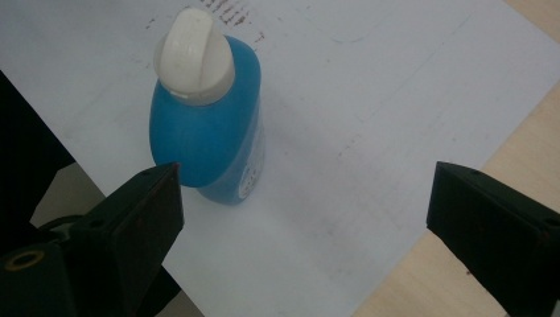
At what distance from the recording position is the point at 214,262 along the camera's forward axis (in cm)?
32.3

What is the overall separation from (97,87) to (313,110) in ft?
0.878

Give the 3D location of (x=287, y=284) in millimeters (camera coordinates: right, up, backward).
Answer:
(8, -139, -316)

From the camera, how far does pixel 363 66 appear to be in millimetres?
361

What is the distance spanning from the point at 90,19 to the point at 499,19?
53.2 centimetres

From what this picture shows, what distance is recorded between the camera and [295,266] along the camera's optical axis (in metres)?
0.319

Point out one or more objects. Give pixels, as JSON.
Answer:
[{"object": "white cap", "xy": [194, 48]}]

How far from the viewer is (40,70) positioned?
0.354 metres

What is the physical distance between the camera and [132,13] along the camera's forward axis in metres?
0.364

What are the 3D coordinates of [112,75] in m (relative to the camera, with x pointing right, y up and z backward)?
(-0.206, 0.102, -0.353)

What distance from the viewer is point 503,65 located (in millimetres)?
363

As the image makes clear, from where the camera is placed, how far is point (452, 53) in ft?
1.200

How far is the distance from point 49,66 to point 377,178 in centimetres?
42.3

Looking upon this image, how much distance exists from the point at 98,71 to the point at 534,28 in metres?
0.563

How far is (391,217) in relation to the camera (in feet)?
1.066
